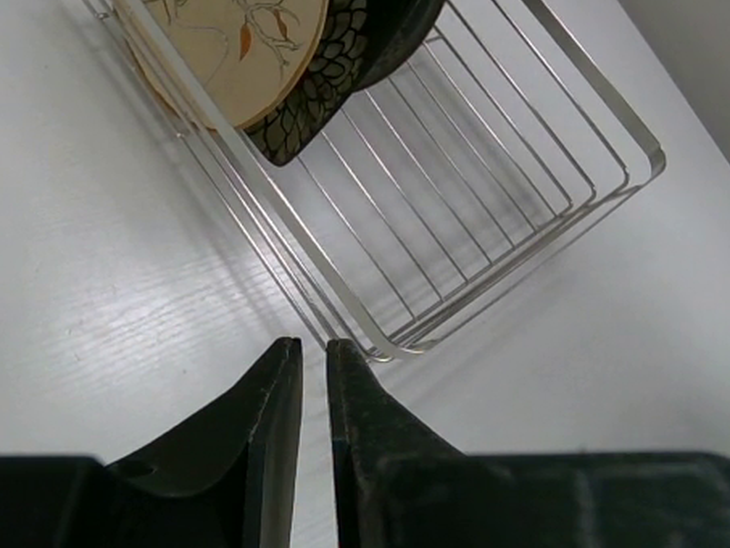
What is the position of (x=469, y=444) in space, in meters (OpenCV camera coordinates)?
(0.074, 0.121, 0.450)

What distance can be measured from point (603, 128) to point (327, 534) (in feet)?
1.601

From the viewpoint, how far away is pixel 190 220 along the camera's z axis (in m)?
0.424

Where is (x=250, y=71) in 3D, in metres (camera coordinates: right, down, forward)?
(-0.070, -0.122, 0.380)

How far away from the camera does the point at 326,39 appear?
14.97 inches

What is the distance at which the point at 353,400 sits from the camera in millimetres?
101

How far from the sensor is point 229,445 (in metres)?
0.082

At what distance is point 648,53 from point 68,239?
680mm

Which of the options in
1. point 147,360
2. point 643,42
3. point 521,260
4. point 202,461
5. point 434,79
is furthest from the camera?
point 643,42

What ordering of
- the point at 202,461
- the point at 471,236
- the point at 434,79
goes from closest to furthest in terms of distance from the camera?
the point at 202,461 < the point at 471,236 < the point at 434,79

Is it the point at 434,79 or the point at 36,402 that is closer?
the point at 36,402

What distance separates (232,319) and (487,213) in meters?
0.246

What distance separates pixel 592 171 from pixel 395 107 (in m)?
0.207

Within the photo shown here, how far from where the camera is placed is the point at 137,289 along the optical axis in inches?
15.36

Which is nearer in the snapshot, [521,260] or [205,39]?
[205,39]

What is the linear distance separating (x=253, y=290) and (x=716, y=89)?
63.8 centimetres

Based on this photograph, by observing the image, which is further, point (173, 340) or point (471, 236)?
point (471, 236)

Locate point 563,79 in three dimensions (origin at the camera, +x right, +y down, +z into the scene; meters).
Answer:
(0.205, -0.201, 0.663)

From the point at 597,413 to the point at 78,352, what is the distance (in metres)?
0.388

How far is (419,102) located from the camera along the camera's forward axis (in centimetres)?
56.2

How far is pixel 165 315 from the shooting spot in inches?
15.40

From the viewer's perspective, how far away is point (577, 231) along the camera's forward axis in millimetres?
582

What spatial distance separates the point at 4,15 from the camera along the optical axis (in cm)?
42.5
